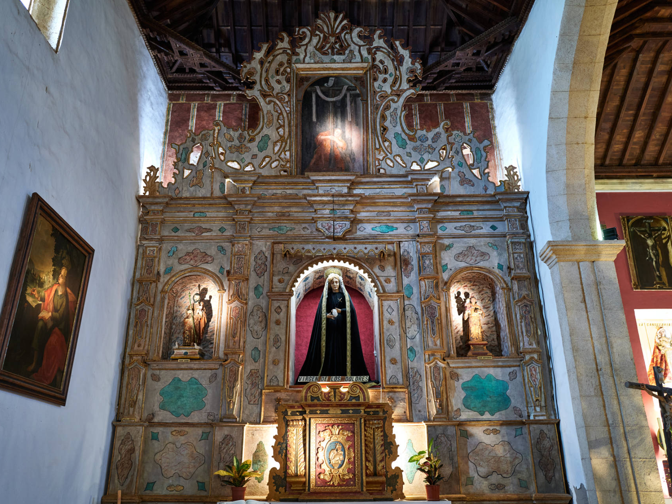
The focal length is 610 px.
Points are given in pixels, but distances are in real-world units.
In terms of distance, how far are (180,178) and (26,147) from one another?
390 centimetres

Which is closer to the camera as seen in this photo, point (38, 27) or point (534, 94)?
point (38, 27)

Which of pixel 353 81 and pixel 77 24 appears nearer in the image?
pixel 77 24

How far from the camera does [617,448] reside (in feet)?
23.5

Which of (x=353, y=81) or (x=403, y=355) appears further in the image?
(x=353, y=81)

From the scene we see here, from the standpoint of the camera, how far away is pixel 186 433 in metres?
8.38

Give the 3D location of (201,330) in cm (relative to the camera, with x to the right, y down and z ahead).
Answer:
(-207, 121, 930)

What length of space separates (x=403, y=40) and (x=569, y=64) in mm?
3771

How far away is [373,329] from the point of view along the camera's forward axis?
9.83m

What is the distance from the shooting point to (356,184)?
983 centimetres

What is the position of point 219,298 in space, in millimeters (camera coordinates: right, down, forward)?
(-1783, 718, 9268)

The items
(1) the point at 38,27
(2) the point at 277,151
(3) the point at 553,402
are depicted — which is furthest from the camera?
(2) the point at 277,151

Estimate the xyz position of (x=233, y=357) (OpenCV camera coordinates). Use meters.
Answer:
(-1.47, 1.51, 8.66)

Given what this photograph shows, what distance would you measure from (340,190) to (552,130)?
325cm

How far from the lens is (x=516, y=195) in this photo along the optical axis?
9599 mm

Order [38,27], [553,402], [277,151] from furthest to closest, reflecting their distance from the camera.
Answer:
[277,151]
[553,402]
[38,27]

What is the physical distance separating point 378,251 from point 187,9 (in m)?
5.58

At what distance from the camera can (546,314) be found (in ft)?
28.9

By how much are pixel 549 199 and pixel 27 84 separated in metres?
6.62

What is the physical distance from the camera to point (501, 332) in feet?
30.5

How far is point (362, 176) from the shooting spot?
9.79 m

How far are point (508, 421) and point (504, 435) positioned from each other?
19 cm

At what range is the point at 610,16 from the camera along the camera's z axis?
25.4 feet
